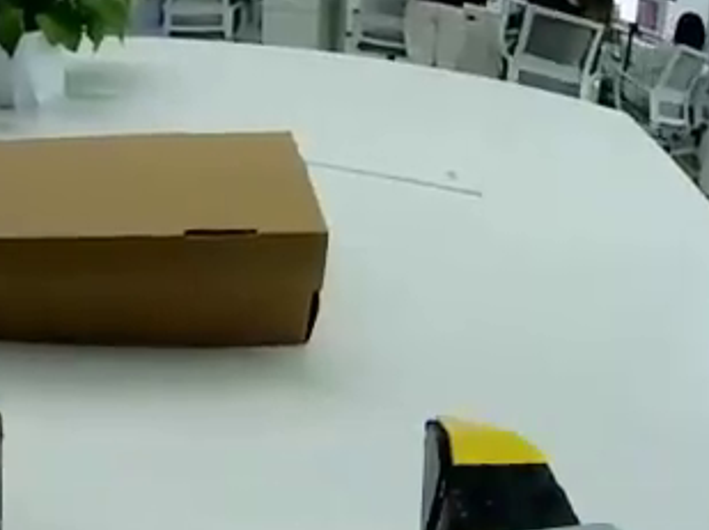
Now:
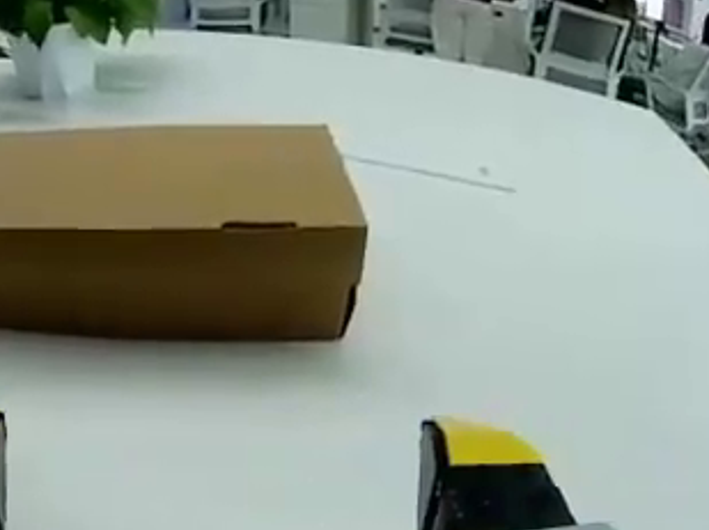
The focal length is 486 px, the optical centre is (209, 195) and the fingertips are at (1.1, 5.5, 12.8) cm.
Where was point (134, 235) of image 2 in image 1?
[100, 243]
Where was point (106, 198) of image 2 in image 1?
[73, 206]
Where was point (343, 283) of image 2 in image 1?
[305, 289]
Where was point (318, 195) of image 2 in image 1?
[282, 201]
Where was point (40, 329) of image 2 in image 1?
[12, 337]
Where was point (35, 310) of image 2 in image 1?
[6, 319]
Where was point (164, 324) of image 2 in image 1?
[132, 331]
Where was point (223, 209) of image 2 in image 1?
[188, 217]
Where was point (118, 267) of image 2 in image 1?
[85, 275]
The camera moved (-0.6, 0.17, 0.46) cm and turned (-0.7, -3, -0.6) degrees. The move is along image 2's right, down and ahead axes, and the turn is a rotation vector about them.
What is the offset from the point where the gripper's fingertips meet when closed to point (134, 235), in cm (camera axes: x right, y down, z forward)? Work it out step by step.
In image 1: (100, 243)
Lens distortion: small
Without the rotation = (100, 243) rotated by (0.7, 3, 0.6) degrees = (126, 236)
Shift in x = 126 − 134 = -8 px, too small to triangulate
Estimated depth ≈ 26.9 cm
Right of the camera = (x − centre x) × depth ÷ focal length = (134 − 209) × 26.9 ÷ 486 = -4.2 cm
Down from the camera = (y − centre y) × depth ÷ focal length = (235 − 195) × 26.9 ÷ 486 = 2.2 cm
Offset = (right, down, depth) − fingertips = (-4.2, 2.2, 26.9) − (1.1, 5.5, 12.8) = (-5.3, -3.3, 14.1) cm
Between the fingers? no
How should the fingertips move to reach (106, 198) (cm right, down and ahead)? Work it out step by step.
In image 1: (73, 206)
Lens distortion: small
Without the rotation = (73, 206) rotated by (0.7, 3, 0.6) degrees = (100, 199)
Shift in x = 100 − 106 = -6 px, too small to triangulate
Estimated depth ≈ 29.7 cm
Right of the camera = (x − centre x) × depth ÷ focal length = (106 − 209) × 29.7 ÷ 486 = -6.3 cm
Down from the camera = (y − centre y) × depth ÷ focal length = (198 − 195) × 29.7 ÷ 486 = 0.2 cm
Offset = (right, down, depth) − fingertips = (-6.3, 0.2, 29.7) − (1.1, 5.5, 12.8) = (-7.4, -5.3, 16.9) cm
Between the fingers? no
